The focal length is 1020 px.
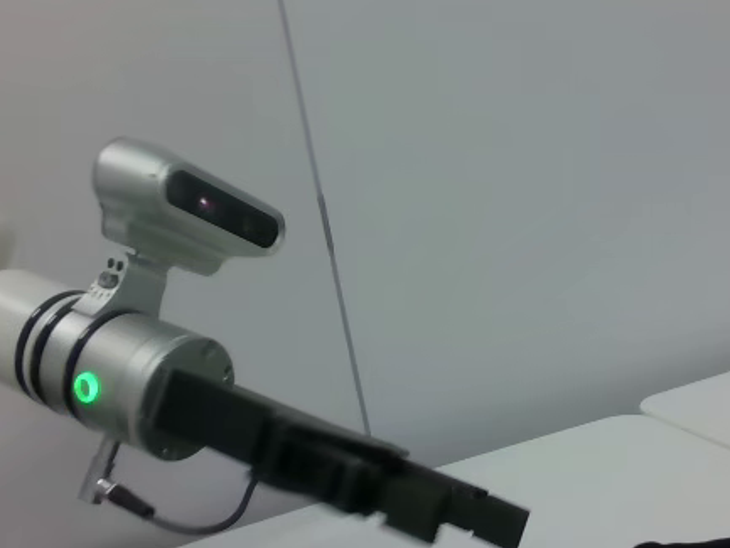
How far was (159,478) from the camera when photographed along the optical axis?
81.0cm

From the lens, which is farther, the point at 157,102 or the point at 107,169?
the point at 157,102

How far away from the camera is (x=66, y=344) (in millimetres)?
487

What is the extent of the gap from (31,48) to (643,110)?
0.49m

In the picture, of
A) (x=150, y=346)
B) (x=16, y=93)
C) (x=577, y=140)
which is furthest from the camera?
(x=577, y=140)

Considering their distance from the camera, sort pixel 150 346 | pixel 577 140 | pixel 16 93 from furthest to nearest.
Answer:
pixel 577 140
pixel 16 93
pixel 150 346

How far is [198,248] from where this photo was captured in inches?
20.54

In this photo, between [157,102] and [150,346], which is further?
[157,102]

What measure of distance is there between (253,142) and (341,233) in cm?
10.0

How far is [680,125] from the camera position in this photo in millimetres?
877

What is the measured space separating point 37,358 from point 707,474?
17.50 inches

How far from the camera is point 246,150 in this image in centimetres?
79.6

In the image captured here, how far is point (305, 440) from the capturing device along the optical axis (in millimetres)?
452

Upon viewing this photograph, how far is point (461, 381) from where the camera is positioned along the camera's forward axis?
34.06 inches

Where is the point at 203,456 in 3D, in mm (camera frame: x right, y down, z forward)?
(-128, 145, 815)

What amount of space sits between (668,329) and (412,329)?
238mm

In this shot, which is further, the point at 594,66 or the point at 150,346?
the point at 594,66

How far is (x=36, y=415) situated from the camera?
77.1cm

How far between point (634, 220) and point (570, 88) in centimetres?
12.9

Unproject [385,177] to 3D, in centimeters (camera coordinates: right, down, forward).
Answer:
(1.6, -7.8, 82.5)

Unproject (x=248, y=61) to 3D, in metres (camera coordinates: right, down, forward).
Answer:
(-0.088, -0.162, 0.786)

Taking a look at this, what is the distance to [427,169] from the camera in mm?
832

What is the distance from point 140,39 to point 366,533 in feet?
1.29
